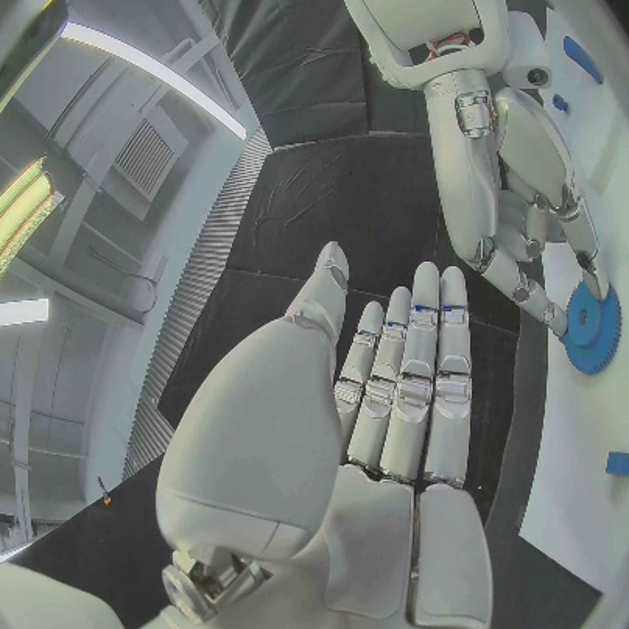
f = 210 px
* **the surface at (139, 369) behind the surface at (136, 484) (depth):** 69.0 cm
* **line length the surface at (173, 145) to the surface at (139, 369):** 162.4 cm
* **the surface at (167, 385) depth estimate:** 95.8 cm
* **3D distance between the surface at (198, 232) and the surface at (136, 484):** 142.4 cm
